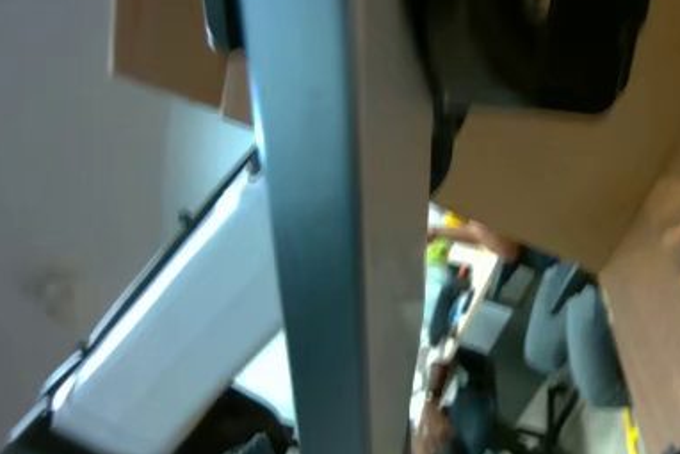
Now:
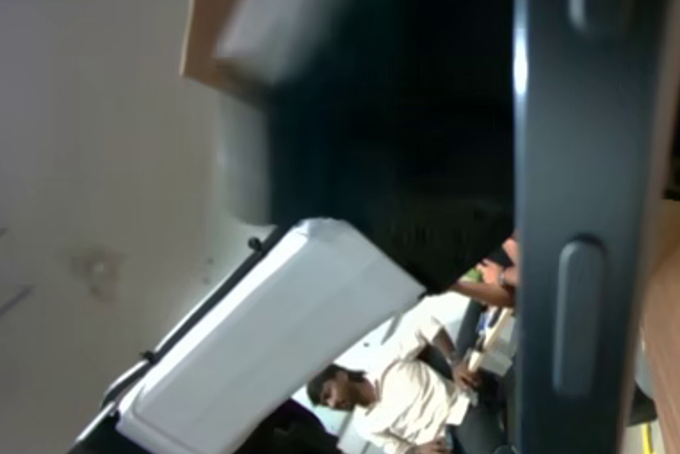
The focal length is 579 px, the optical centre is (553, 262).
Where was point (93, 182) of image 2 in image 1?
[37, 197]
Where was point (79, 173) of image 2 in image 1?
[20, 189]
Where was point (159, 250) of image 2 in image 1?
[115, 263]
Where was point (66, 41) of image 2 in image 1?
out of view
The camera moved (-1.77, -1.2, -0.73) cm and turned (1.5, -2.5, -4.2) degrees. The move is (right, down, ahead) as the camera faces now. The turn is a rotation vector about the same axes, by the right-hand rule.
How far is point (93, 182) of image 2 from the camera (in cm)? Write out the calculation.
In image 1: (37, 197)
Lens distortion: too large to triangulate
Estimated depth ≈ 277.4 cm
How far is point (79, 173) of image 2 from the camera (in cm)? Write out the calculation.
In image 1: (20, 189)
Lens distortion: too large to triangulate
Estimated depth ≈ 275.0 cm
